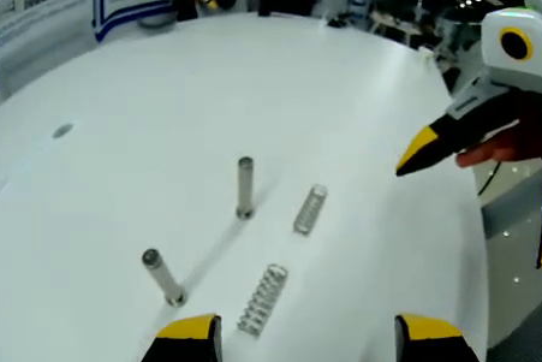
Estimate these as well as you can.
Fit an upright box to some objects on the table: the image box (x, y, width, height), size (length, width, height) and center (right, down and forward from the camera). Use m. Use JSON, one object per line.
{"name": "metal cylindrical pin", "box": [142, 249, 44, 58], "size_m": [0.013, 0.010, 0.057], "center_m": [-0.066, 0.061, 0.138]}
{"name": "metal cylindrical pin", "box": [237, 156, 18, 64], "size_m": [0.013, 0.009, 0.056], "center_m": [-0.019, 0.008, 0.200]}

